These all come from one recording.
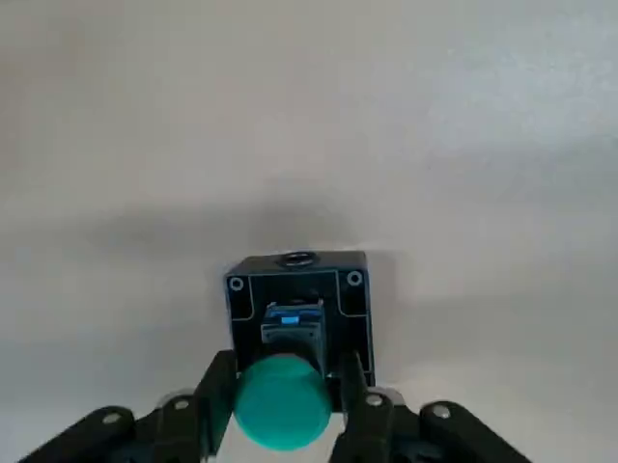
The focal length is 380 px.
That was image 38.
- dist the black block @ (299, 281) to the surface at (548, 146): 0.141 meters
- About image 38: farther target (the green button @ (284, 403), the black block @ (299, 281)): The black block
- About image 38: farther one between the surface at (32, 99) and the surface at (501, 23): The surface at (32, 99)
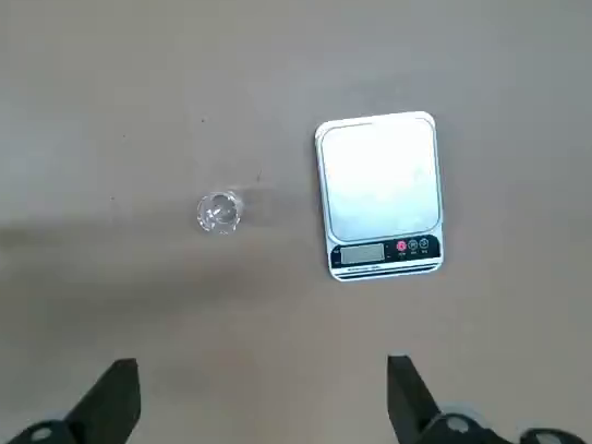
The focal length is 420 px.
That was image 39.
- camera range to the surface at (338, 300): 0.568 meters
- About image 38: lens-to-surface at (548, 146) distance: 0.186 meters
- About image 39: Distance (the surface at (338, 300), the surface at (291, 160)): 0.195 meters
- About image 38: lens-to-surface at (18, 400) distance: 0.255 meters
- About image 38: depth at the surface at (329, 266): 0.178 meters
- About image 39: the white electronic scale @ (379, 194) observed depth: 0.515 meters
